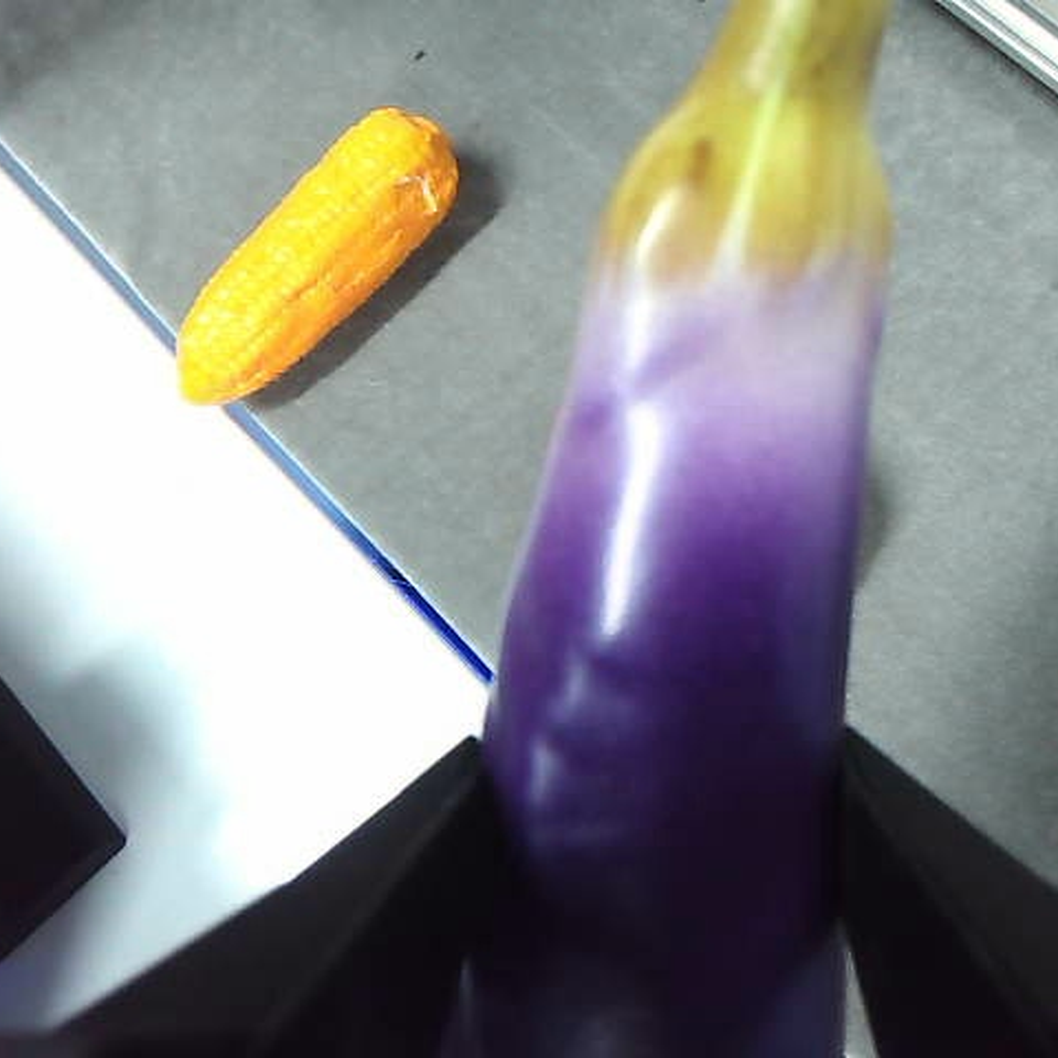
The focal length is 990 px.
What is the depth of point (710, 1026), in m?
0.098
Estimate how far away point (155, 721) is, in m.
0.362
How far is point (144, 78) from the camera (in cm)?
43.1
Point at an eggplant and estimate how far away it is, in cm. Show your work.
Position in the image: (691, 618)
Edges: (535, 520), (856, 539)
Span in the image = sqrt((856 - 535)**2 + (539 - 520)**2) = 322 px
Actual span ~ 3.4 cm
Distance from the camera = focal length * actual span / span in the image = 990 * 3.4 / 322 = 10.5 cm
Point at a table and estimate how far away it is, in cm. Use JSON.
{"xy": [1032, 552], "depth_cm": 35.9}
